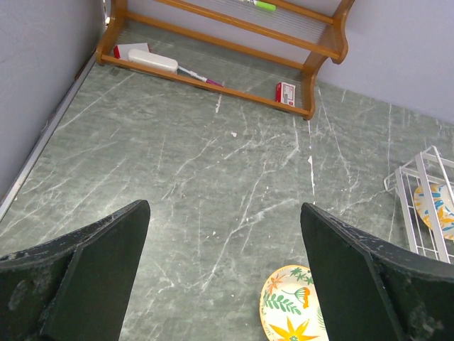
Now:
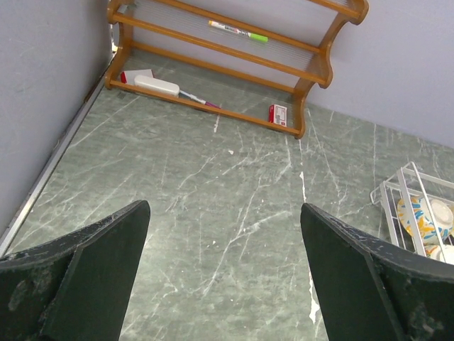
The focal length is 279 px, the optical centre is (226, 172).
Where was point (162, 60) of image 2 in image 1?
[159, 33]
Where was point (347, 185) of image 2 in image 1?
[359, 171]
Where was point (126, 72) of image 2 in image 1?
[120, 46]
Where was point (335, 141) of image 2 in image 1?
[347, 123]
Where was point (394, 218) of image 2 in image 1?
[410, 207]
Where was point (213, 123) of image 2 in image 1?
[215, 102]
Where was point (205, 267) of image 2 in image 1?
[204, 260]
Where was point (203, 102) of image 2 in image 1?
[204, 80]
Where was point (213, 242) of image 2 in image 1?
[214, 233]
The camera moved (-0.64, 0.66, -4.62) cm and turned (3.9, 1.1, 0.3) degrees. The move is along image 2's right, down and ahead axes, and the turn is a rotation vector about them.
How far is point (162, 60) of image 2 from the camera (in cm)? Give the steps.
In image 1: (159, 33)
Lens distortion: small
With the camera's turn undone = (159, 33) rotated by (-3.9, -1.1, -0.3) degrees = (155, 56)
Disparity in x = 155 - 162 = -7 px, too small to triangulate
Depth by eye ≈ 74.6 cm
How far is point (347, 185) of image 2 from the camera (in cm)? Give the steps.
In image 1: (359, 171)
Lens distortion: small
With the camera's turn undone = (359, 171) rotated by (-3.9, -1.1, -0.3) degrees = (353, 189)
Disparity in x = 353 - 347 = 6 px, too small to triangulate
Depth by eye ≈ 68.4 cm
